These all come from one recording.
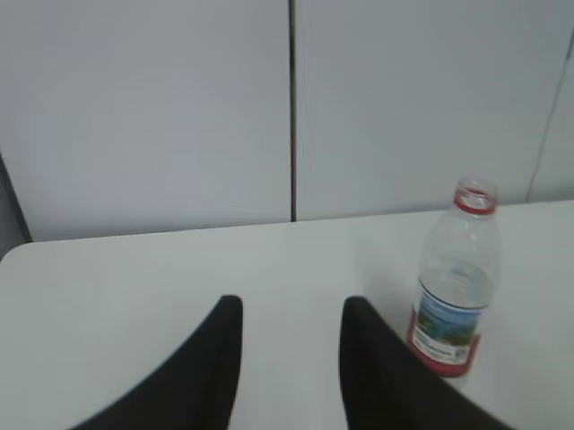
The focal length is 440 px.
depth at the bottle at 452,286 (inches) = 14
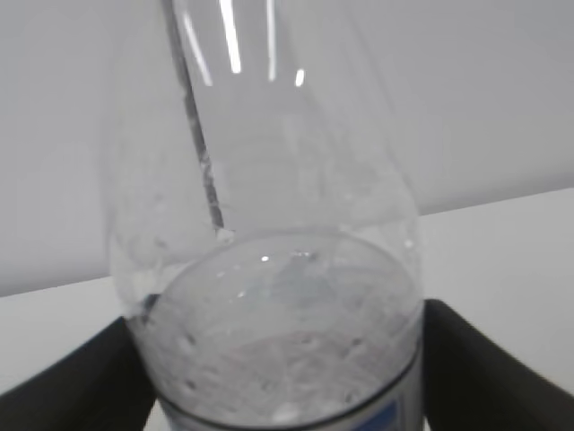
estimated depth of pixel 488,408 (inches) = 3
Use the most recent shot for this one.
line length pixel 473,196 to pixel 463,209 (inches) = 1
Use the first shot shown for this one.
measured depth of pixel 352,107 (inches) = 24
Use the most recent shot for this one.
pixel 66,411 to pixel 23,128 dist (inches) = 12
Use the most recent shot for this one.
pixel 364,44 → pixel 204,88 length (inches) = 5
